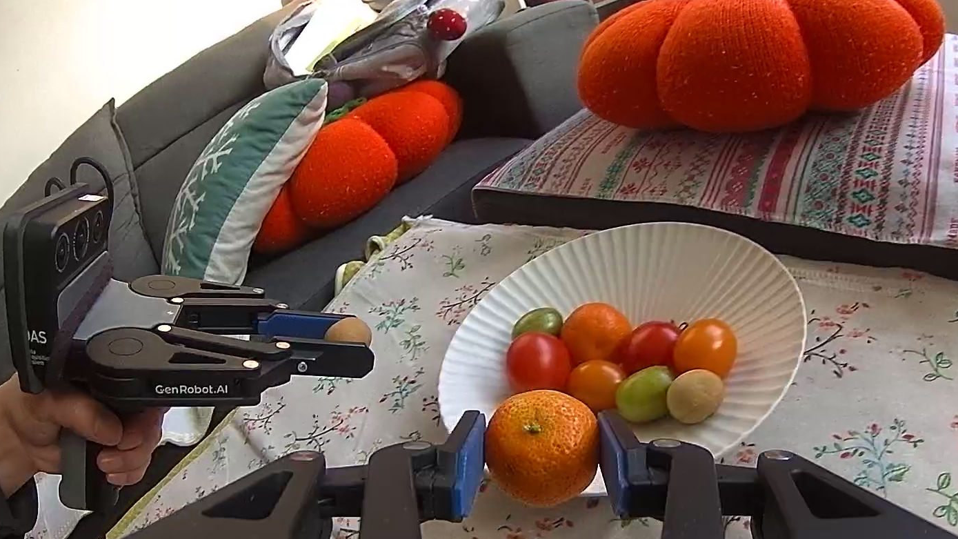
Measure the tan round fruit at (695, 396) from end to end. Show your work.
Physical span ~ 2.6 cm
Edge pixels: (695, 369), (695, 423)
Span in the image = 423 - 369 = 54 px
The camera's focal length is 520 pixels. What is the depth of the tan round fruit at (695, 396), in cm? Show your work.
Distance from the camera = focal length * physical span / span in the image = 520 * 2.6 / 54 = 25.0 cm
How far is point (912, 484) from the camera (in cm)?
18.3
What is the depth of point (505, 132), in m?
0.731
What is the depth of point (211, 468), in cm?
38.1
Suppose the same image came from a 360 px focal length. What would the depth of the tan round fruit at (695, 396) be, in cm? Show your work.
Distance from the camera = focal length * physical span / span in the image = 360 * 2.6 / 54 = 17.3 cm
